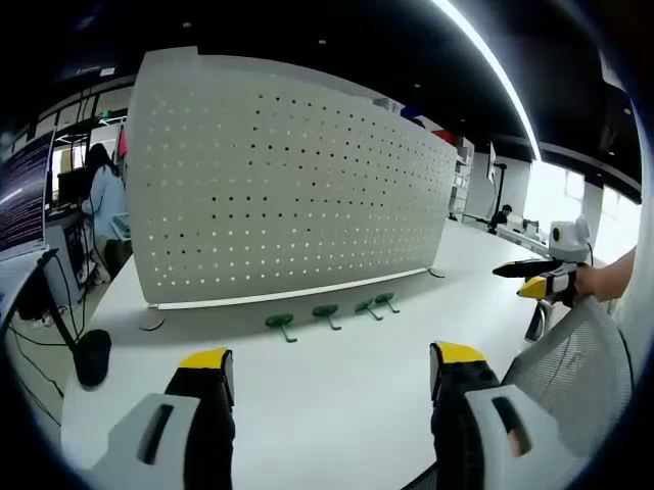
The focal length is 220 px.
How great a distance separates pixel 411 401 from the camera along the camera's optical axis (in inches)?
7.88

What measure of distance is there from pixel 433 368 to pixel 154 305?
0.40m

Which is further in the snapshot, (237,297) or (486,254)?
(486,254)

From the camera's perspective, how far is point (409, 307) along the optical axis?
403 millimetres

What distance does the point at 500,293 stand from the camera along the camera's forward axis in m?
0.49

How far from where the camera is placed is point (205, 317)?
292mm

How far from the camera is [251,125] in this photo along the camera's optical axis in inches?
10.03

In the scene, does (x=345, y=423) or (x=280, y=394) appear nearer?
(x=345, y=423)

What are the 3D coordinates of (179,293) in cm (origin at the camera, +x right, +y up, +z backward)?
(-24.6, -7.2, -28.6)

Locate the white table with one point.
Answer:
(337, 388)

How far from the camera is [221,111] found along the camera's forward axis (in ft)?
0.74

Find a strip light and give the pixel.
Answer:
[494,65]

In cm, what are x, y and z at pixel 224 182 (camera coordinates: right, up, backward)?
(-14.8, 9.5, -26.9)

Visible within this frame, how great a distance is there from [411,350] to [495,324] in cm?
24.6

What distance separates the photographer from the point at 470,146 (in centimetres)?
404.5

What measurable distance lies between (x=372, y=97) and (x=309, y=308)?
3.65 meters

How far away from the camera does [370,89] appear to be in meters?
2.80

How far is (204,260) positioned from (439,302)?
471 millimetres

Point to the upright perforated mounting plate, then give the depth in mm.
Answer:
[286, 194], 322 mm

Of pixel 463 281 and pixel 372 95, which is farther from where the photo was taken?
pixel 372 95
